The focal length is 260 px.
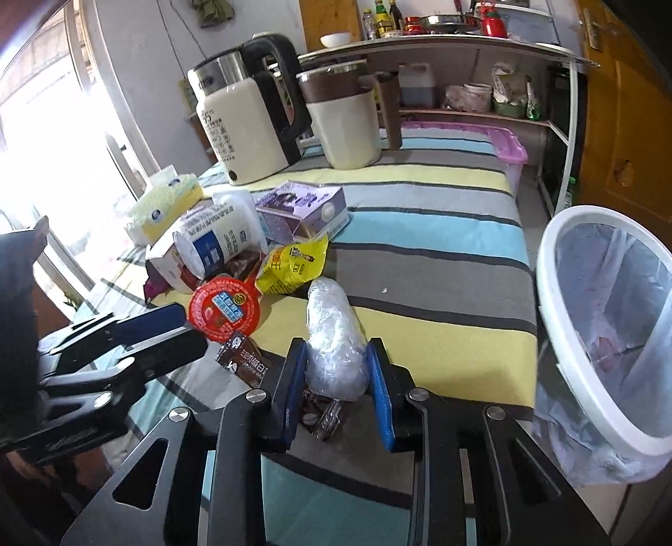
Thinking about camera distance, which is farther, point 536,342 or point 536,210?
point 536,210

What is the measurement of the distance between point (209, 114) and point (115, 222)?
2892 mm

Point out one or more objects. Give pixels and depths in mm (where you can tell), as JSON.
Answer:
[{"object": "clear liner", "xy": [605, 332]}, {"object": "red round foil lid", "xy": [222, 311], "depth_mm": 153}, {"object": "table", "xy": [441, 261], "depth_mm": 170}]

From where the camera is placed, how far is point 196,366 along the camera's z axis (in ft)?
0.527

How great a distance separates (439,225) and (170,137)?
145.4cm

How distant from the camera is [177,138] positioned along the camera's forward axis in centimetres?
104.6

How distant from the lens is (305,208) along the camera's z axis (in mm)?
191

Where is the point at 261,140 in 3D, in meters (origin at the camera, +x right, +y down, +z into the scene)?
(-0.107, -0.210, 0.328)

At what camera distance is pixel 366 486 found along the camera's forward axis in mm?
91

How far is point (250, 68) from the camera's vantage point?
26.0cm

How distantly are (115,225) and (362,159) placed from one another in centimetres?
306.0

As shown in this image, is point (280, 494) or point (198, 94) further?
point (198, 94)

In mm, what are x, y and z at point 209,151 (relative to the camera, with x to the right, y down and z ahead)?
(-719, -757, 1234)

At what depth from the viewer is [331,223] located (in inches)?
8.07

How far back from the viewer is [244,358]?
0.146 meters

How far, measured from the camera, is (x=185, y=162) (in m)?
1.141

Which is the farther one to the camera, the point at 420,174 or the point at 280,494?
the point at 420,174

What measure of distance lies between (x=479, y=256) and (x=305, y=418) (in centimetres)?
15.4
